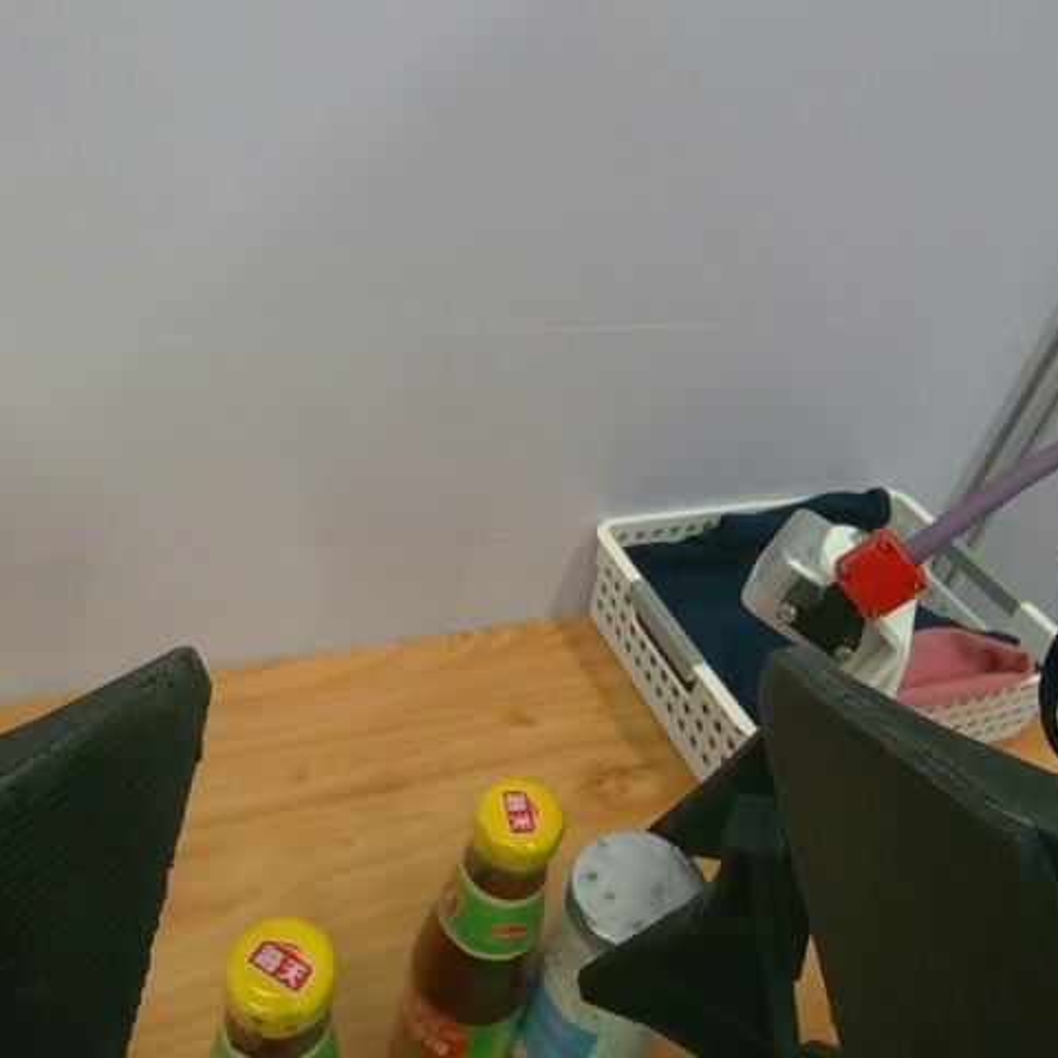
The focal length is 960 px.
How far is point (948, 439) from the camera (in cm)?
78.1
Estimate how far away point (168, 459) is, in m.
0.516
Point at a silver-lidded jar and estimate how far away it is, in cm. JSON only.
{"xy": [633, 880], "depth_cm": 37.1}
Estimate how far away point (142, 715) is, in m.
0.119
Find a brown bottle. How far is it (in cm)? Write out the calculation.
Pixel: (477, 942)
Opposite edges: (430, 912), (540, 936)
Span in pixels = sqrt((540 - 430)^2 + (936 - 912)^2) = 113 px
Real span ≈ 4.3 cm
Depth = focal length * real span / span in pixels = 960 * 4.3 / 113 = 36.5 cm
